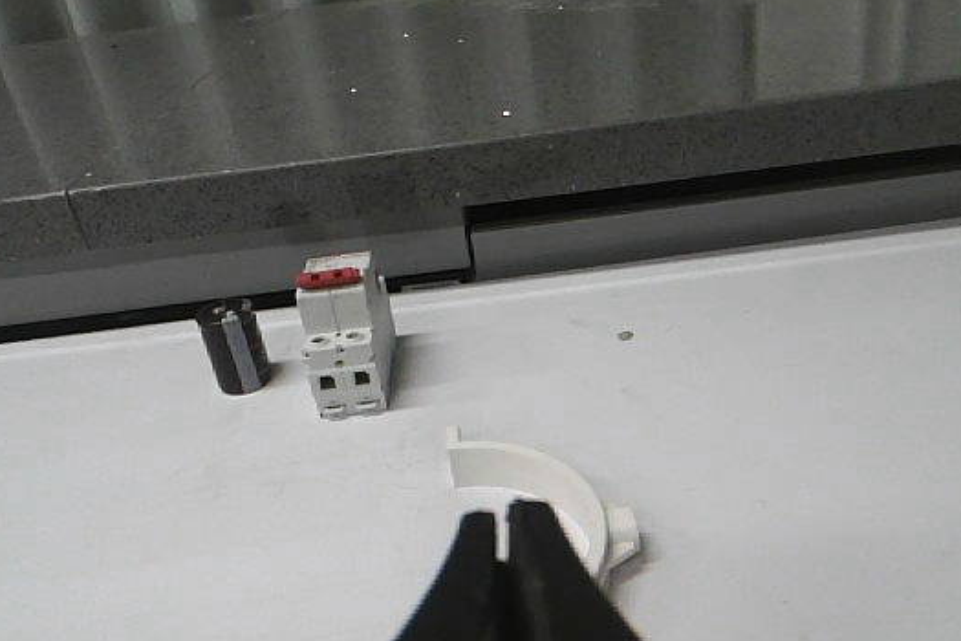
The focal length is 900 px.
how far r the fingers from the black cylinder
38.8 cm
